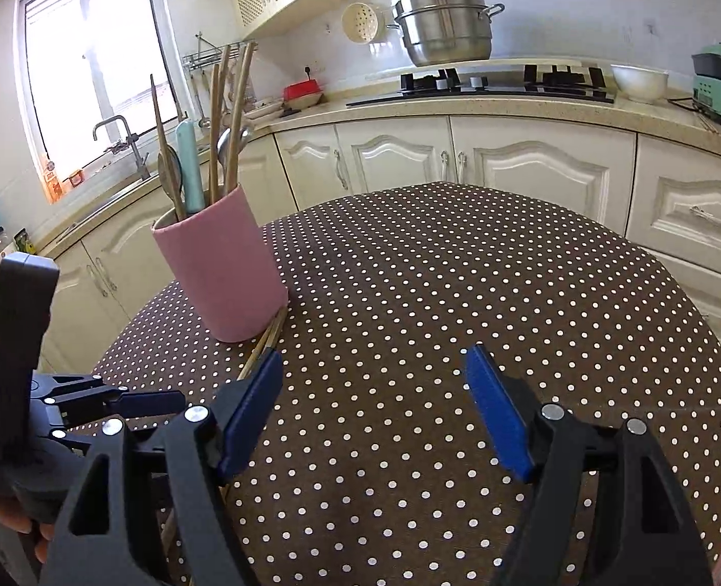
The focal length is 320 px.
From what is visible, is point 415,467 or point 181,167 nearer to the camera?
point 415,467

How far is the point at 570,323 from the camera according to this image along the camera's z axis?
0.170m

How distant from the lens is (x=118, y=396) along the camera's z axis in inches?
5.99

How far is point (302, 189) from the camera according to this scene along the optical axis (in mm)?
1181

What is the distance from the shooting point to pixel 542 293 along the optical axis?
195 millimetres

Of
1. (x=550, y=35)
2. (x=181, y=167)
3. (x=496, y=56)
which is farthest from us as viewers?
(x=496, y=56)

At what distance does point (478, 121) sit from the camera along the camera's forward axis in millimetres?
533

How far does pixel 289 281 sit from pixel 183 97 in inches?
63.53

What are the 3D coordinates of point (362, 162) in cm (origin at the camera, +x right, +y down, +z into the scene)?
(0.2, -37.3, 85.5)

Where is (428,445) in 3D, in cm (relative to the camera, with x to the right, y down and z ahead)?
(3.2, 7.6, 14.2)

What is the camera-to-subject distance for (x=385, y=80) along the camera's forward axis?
1197 mm

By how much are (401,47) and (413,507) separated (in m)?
1.445

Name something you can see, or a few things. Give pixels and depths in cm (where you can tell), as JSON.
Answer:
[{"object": "pink cup", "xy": [224, 270], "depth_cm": 20.9}, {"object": "white bowl", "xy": [638, 80]}, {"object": "hob", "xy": [505, 83]}, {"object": "steel pot", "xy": [448, 29], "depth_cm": 59.2}]

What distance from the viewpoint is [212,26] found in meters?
1.078

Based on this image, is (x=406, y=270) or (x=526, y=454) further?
(x=406, y=270)

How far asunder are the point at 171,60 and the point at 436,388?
1.845 meters

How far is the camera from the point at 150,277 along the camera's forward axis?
950 mm

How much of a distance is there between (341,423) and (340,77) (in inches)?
65.21
